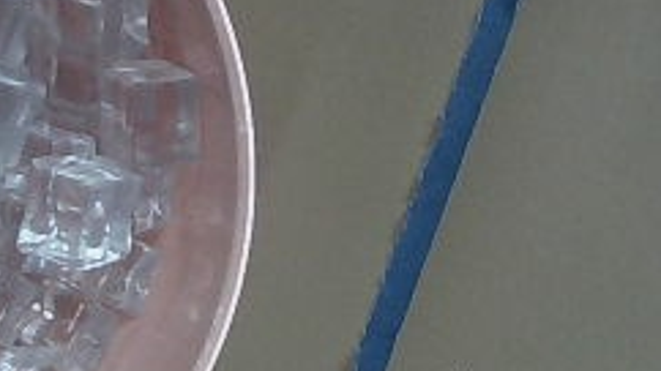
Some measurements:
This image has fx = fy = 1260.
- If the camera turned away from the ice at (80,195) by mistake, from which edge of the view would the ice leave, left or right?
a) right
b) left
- b
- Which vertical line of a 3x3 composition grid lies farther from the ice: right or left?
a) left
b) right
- b
